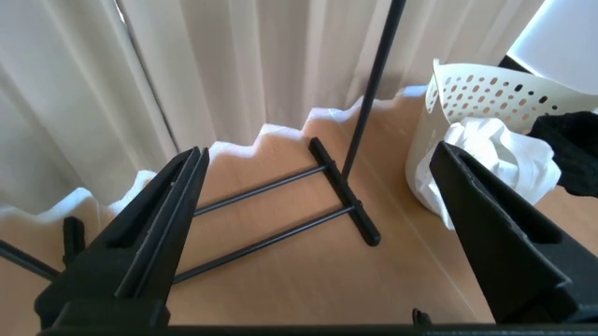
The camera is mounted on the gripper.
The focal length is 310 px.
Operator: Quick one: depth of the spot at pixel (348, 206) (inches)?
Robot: 36.1
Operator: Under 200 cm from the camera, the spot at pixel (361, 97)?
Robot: yes
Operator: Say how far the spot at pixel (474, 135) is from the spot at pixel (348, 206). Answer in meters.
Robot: 0.395
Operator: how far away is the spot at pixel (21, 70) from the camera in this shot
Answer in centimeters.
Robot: 56.0
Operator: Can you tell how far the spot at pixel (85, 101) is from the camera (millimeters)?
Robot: 692
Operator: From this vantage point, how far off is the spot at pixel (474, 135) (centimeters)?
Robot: 64.8
